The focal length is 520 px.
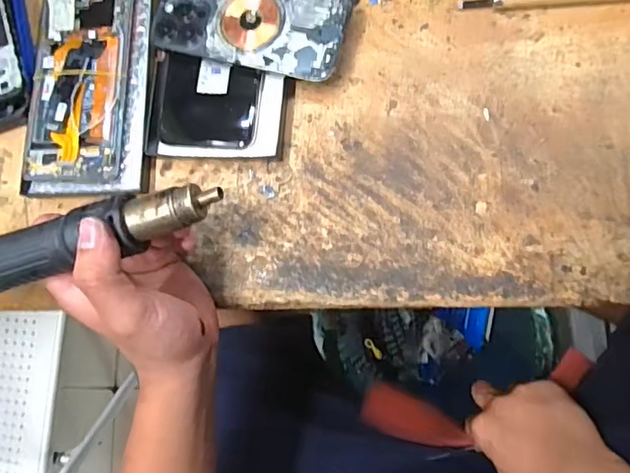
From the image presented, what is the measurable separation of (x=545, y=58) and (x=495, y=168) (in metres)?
0.087

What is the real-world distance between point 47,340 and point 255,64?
0.521 metres

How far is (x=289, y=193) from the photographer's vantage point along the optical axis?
0.375m

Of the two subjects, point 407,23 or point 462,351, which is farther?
point 462,351

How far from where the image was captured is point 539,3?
0.353 metres

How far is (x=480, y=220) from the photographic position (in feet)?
1.157

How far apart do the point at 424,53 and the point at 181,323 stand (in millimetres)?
252

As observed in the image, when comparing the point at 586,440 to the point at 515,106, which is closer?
the point at 515,106

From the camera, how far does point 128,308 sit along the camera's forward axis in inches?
11.14

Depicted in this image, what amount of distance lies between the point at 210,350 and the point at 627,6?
36.8cm

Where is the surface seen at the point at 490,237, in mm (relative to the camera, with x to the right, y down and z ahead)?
(117, 0, 350)

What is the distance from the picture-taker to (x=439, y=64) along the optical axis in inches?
14.53

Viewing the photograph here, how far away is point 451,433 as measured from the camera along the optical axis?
0.506 meters

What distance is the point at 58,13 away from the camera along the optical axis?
1.290 feet

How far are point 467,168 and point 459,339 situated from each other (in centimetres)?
60.7

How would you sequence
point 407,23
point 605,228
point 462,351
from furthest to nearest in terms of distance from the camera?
point 462,351
point 407,23
point 605,228

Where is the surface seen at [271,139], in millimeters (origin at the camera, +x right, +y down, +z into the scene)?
(-32, -72, 379)

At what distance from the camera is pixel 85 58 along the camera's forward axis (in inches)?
15.07

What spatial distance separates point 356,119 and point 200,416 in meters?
0.228

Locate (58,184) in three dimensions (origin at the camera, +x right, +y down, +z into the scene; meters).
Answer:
(-0.194, -0.040, 0.387)

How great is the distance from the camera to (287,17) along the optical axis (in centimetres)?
36.2

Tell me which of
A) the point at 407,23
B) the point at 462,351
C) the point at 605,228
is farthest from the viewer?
the point at 462,351

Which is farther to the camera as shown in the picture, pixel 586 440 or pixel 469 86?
pixel 586 440
